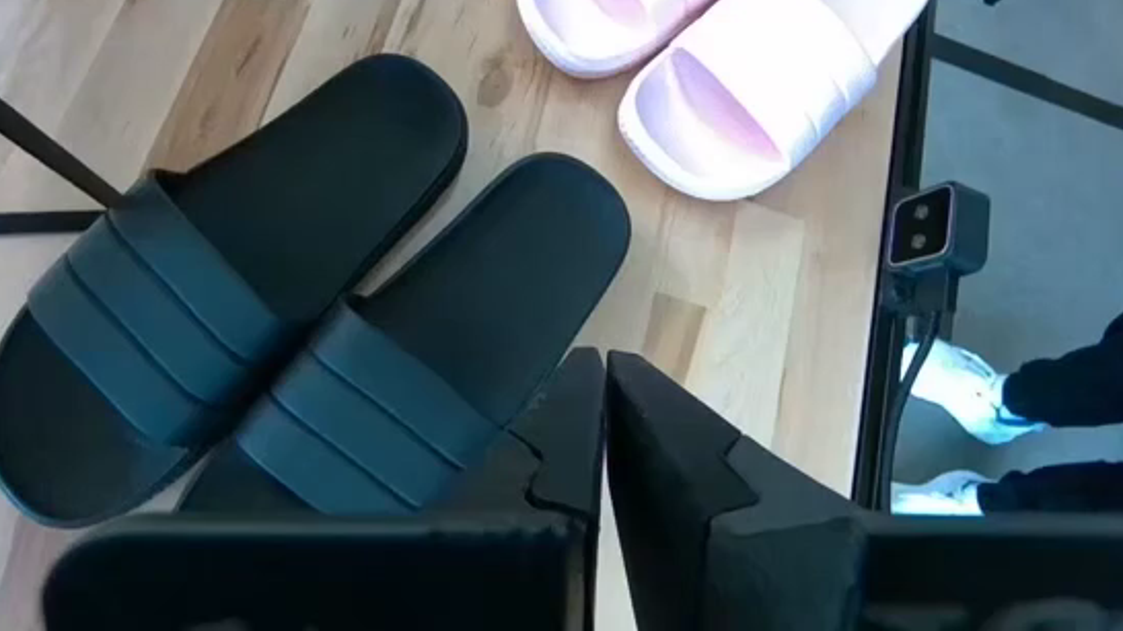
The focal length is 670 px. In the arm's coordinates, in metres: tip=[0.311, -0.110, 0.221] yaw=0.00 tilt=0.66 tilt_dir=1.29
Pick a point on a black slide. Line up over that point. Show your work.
Black slide: at (163, 323)
Going straight down, the gripper lands at: (479, 433)
Gap right in the image: about -0.131 m
Gap up in the image: about 0.039 m
Image right, in the arm's axes = (cos(yaw), sin(yaw)) = (cos(0.00), sin(0.00)) = (1.000, 0.000)
Image up, in the arm's axes = (-sin(yaw), cos(yaw)) = (0.000, 1.000)
Move = gap right * image right + gap up * image up = -0.131 * (1.000, 0.000) + 0.039 * (0.000, 1.000) = (-0.131, 0.039) m
New position = tip + move = (0.311, -0.110) + (-0.131, 0.039) = (0.180, -0.071) m
Length of the move = sqrt((-0.131)^2 + 0.039^2) = 0.137 m
Lined up before the move (within 0.02 m)? 0.137 >= 0.02, so no
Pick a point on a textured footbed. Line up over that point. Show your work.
Textured footbed: at (309, 198)
Going straight down, the gripper lands at: (479, 433)
Gap right in the image: about -0.085 m
Gap up in the image: about 0.103 m
Image right, in the arm's axes = (cos(yaw), sin(yaw)) = (cos(0.00), sin(0.00)) = (1.000, 0.000)
Image up, in the arm's axes = (-sin(yaw), cos(yaw)) = (0.000, 1.000)
Move = gap right * image right + gap up * image up = -0.085 * (1.000, 0.000) + 0.103 * (0.000, 1.000) = (-0.085, 0.103) m
New position = tip + move = (0.311, -0.110) + (-0.085, 0.103) = (0.226, -0.007) m
Length of the move = sqrt((-0.085)^2 + 0.103^2) = 0.134 m
Lined up before the move (within 0.02 m)? 0.134 >= 0.02, so no
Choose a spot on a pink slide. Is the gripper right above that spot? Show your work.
Pink slide: at (735, 103)
Going straight down, the gripper lands at: (479, 433)
Gap right in the image: about 0.135 m
Gap up in the image: about 0.178 m
Image right, in the arm's axes = (cos(yaw), sin(yaw)) = (cos(0.00), sin(0.00)) = (1.000, 0.000)
Image up, in the arm's axes = (-sin(yaw), cos(yaw)) = (0.000, 1.000)
Move = gap right * image right + gap up * image up = 0.135 * (1.000, 0.000) + 0.178 * (0.000, 1.000) = (0.135, 0.178) m
New position = tip + move = (0.311, -0.110) + (0.135, 0.178) = (0.446, 0.068) m
Length of the move = sqrt(0.135^2 + 0.178^2) = 0.223 m
Lined up (within 0.02 m)? 0.223 >= 0.02, so no
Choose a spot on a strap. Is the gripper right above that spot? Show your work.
Strap: at (395, 432)
Going straight down, the gripper lands at: (479, 433)
Gap right in the image: about -0.040 m
Gap up in the image: about -0.002 m
Image right, in the arm's axes = (cos(yaw), sin(yaw)) = (cos(0.00), sin(0.00)) = (1.000, 0.000)
Image up, in the arm's axes = (-sin(yaw), cos(yaw)) = (0.000, 1.000)
Move = gap right * image right + gap up * image up = -0.040 * (1.000, 0.000) + (-0.002) * (0.000, 1.000) = (-0.040, -0.002) m
New position = tip + move = (0.311, -0.110) + (-0.040, -0.002) = (0.271, -0.112) m
Length of the move = sqrt((-0.040)^2 + (-0.002)^2) = 0.040 m
Lined up (within 0.02 m)? 0.040 >= 0.02, so no
